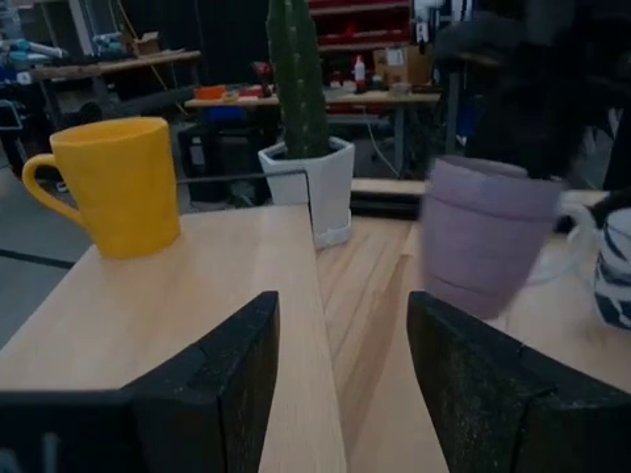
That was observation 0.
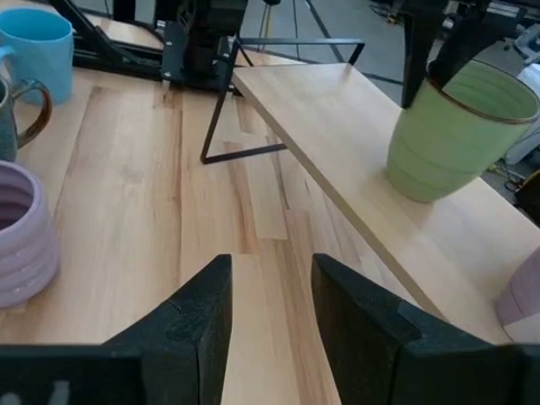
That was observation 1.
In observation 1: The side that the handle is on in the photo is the left.
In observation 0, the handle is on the left.
